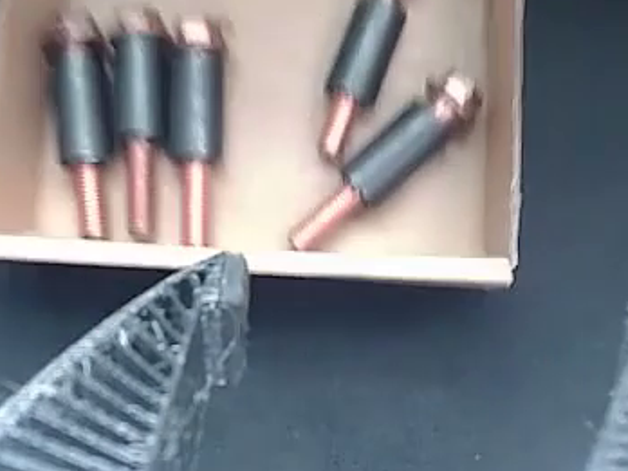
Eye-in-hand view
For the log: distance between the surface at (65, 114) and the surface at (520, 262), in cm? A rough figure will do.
16

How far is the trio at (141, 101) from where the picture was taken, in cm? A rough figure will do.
27

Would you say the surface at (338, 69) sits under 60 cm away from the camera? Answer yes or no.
yes

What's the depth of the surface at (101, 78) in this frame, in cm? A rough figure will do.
27

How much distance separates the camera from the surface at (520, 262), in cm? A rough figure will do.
27

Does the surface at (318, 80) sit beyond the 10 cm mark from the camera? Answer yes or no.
yes

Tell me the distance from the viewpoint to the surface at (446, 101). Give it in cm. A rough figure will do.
26

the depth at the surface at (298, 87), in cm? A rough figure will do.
28

